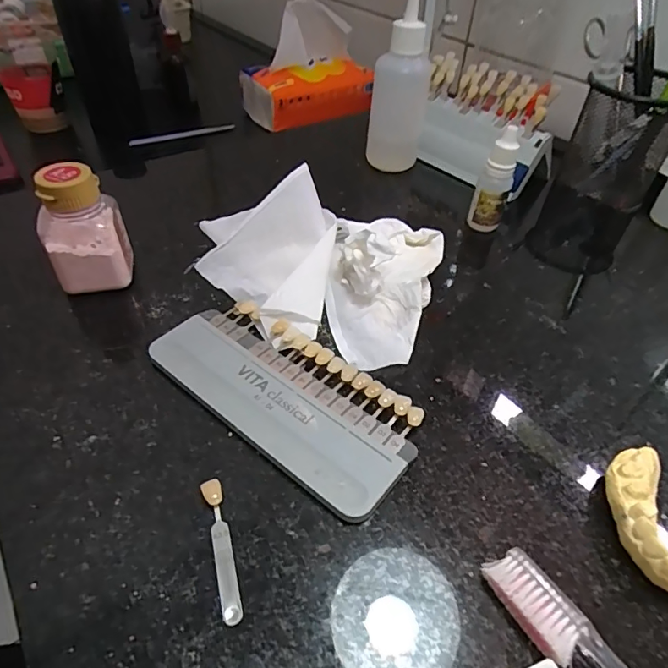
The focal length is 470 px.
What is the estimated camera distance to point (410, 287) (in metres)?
0.284

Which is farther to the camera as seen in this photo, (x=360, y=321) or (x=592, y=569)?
(x=360, y=321)

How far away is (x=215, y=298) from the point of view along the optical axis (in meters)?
0.299

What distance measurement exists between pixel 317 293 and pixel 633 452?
0.180 metres

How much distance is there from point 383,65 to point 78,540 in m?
0.387

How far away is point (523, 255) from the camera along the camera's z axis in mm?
558

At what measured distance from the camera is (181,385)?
248mm

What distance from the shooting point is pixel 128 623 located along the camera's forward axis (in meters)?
0.173

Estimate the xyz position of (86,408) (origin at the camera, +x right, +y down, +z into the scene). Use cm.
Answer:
(-12.5, 3.8, 23.9)

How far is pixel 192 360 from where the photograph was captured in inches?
10.12

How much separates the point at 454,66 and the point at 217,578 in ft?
1.472

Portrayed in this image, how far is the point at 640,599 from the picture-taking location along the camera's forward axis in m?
0.186

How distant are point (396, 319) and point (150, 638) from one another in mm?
194

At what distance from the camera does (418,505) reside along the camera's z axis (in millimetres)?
209

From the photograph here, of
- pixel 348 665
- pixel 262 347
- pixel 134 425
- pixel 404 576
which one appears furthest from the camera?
pixel 262 347

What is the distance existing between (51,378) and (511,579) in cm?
24.1

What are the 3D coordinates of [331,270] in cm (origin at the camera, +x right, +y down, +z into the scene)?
(-0.2, -4.1, 30.4)

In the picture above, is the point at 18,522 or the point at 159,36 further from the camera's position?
the point at 159,36

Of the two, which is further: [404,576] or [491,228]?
[491,228]

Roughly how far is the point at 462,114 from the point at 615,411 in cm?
30.2

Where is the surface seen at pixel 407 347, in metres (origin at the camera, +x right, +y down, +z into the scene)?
(0.042, 0.007, 0.270)

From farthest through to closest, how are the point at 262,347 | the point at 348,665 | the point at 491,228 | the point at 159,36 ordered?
the point at 159,36
the point at 491,228
the point at 262,347
the point at 348,665

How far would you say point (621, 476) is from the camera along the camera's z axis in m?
0.207
